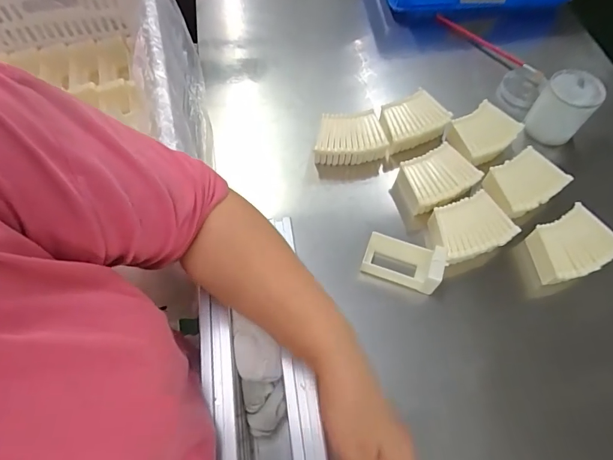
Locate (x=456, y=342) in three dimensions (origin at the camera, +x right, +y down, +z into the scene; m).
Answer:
(0.195, 0.146, 0.512)

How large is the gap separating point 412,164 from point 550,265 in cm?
23.4

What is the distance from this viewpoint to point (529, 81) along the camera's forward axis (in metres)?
0.743

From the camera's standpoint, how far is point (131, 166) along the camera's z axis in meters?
0.245

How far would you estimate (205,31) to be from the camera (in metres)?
1.047

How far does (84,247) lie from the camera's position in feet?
0.728

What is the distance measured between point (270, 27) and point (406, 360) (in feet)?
3.161

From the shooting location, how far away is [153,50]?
1.771 ft

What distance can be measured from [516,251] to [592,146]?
1.588 metres

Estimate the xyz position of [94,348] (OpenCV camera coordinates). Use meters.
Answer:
(-0.108, 0.061, 0.201)

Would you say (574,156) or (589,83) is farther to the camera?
(574,156)

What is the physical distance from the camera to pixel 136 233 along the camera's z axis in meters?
0.255

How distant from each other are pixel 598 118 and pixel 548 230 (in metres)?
1.530

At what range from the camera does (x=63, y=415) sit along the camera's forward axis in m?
0.184

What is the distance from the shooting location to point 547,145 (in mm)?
674

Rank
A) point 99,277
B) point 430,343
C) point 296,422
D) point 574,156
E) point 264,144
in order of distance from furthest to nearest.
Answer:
1. point 574,156
2. point 264,144
3. point 430,343
4. point 296,422
5. point 99,277

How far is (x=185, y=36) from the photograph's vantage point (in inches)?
25.45

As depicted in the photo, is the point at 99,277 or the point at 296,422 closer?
the point at 99,277

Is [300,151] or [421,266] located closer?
[421,266]

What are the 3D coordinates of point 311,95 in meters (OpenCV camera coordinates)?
(0.016, -0.427, 1.245)

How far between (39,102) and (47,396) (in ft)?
0.466

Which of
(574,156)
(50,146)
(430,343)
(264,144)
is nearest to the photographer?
(50,146)

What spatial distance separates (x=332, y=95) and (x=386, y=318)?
2.918 ft
